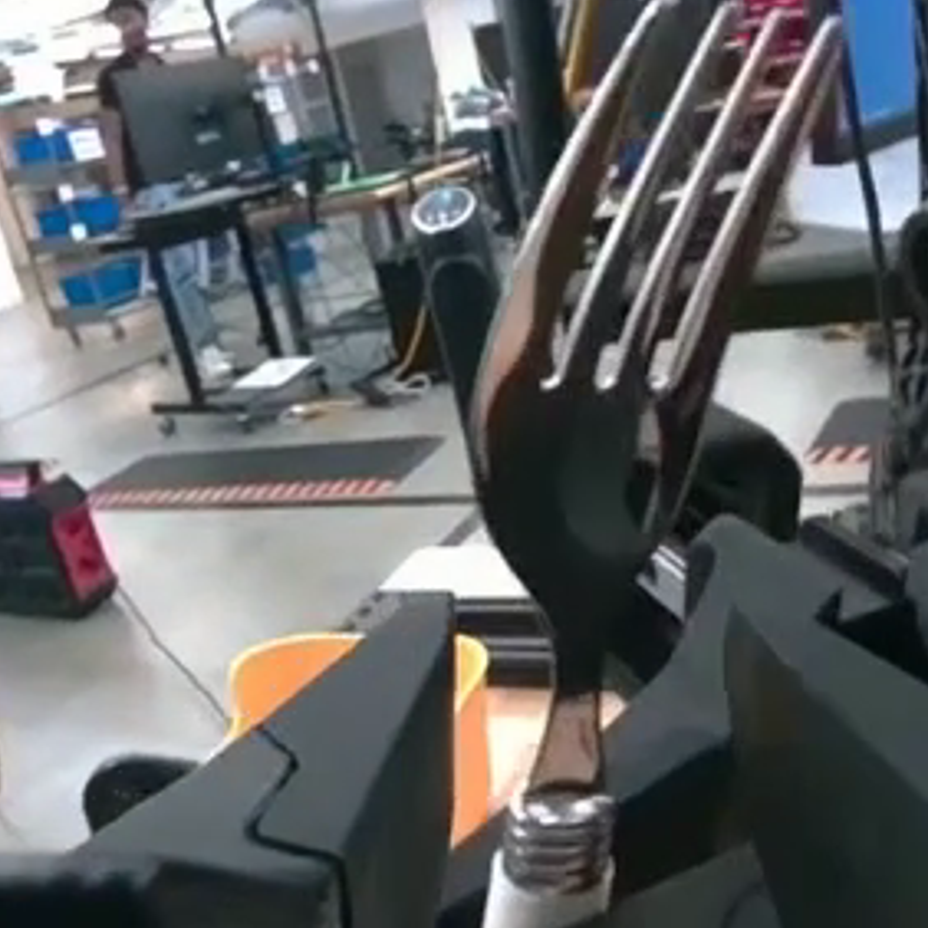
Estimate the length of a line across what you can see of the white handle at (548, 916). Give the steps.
Physical size ≈ 1.1 cm
Endpoints: (484, 908), (585, 921)
Apparent size = √((585 - 484)² + (921 - 908)²) = 102 px
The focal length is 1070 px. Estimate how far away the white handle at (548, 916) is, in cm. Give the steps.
Distance = focal length × physical size / apparent size = 1070 × 1.1 / 102 = 11.5 cm
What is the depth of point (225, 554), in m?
3.251
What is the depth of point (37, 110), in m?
5.256
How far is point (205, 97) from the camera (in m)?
4.330
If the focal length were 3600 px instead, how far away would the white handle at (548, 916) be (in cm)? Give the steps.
Distance = focal length × physical size / apparent size = 3600 × 1.1 / 102 = 38.8 cm
